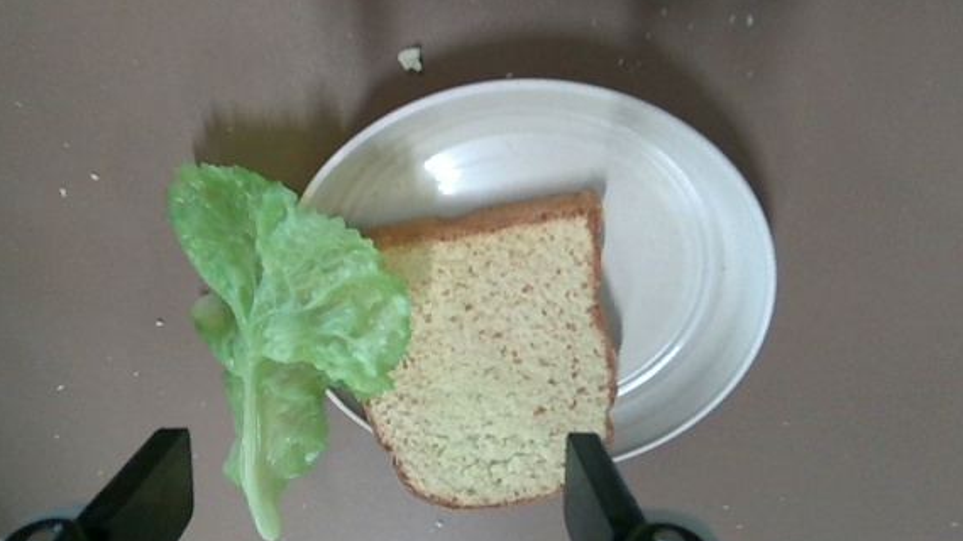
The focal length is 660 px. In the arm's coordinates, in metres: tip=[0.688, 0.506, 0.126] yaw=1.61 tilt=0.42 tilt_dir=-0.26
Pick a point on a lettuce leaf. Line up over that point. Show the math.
Lettuce leaf: at (302, 313)
Spot straight below the gripper: (434, 222)
Gap right in the picture ≈ -0.047 m
Gap up in the picture ≈ -0.025 m
Picture right, in the arm's axes = (cos(yaw), sin(yaw)) = (cos(1.61), sin(1.61)) = (-0.039, 0.999)
Picture up, in the arm's axes = (-sin(yaw), cos(yaw)) = (-0.999, -0.039)
Move = gap right · picture right + gap up · picture up = -0.047 · (-0.039, 0.999) + (-0.025) · (-0.999, -0.039) = (0.027, -0.046) m
Target = tip + move = (0.688, 0.506) + (0.027, -0.046) = (0.715, 0.460) m
Distance to move = √(0.027² + (-0.046)²) = 0.053 m
Lined up already (within 0.02 m)? 0.053 ≥ 0.02, so no
